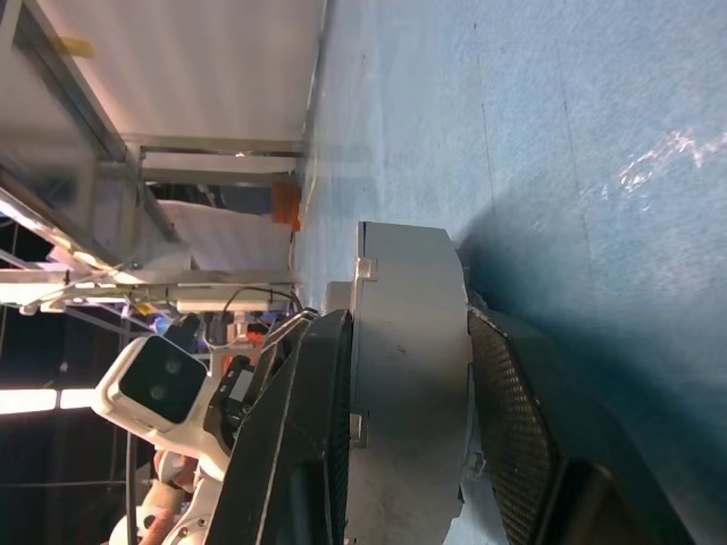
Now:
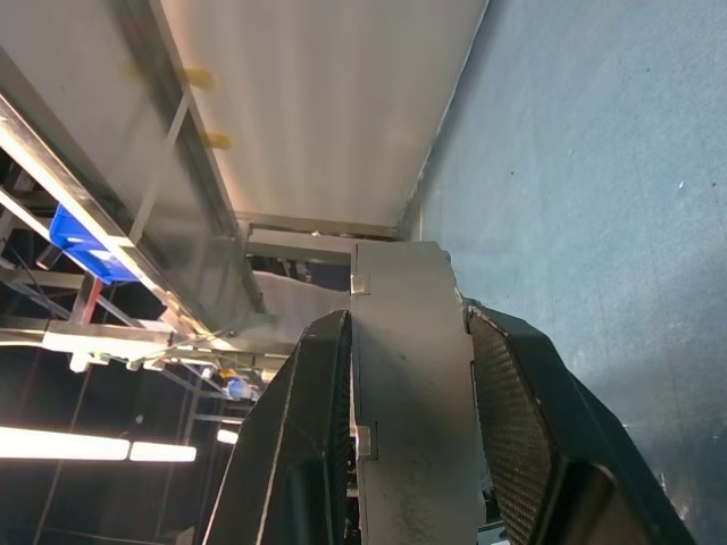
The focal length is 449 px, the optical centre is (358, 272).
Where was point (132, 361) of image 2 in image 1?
[25, 305]
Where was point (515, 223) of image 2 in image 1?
[367, 114]
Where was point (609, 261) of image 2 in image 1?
[418, 136]
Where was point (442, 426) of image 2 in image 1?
moved
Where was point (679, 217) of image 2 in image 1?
[459, 73]
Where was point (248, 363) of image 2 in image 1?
[161, 296]
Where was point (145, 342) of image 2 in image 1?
[39, 283]
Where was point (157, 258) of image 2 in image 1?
[18, 187]
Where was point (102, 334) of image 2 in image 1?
out of view
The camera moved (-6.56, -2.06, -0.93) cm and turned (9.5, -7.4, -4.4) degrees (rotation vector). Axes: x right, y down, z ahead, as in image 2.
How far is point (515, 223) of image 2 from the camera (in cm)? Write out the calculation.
Same point in image 1: (367, 114)
Lens distortion: small
Without the rotation = (367, 114) rotated by (-9.5, 7.4, 4.4) degrees = (433, 196)
Shift in x = 433 - 515 = -82 px
Pixels from centre = 433 - 358 = 75 px
Depth = (focal length * move right - pixels from centre * move ahead) / shift = (449 * (-6.56) - 75 * (-0.93)) / (-82) = (-2945.44 - (-69.75)) / (-82) = -2875.69 / (-82) = 35.1 cm
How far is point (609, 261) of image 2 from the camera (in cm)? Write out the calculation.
Same point in image 1: (418, 136)
Lens distortion: small
Without the rotation = (418, 136) rotated by (-9.5, 7.4, 4.4) degrees = (483, 219)
Shift in x = 483 - 609 = -126 px
Pixels from centre = 483 - 358 = 125 px
Depth = (focal length * move right - pixels from centre * move ahead) / shift = (449 * (-6.56) - 125 * (-0.93)) / (-126) = (-2945.44 - (-116.25)) / (-126) = -2829.19 / (-126) = 22.5 cm
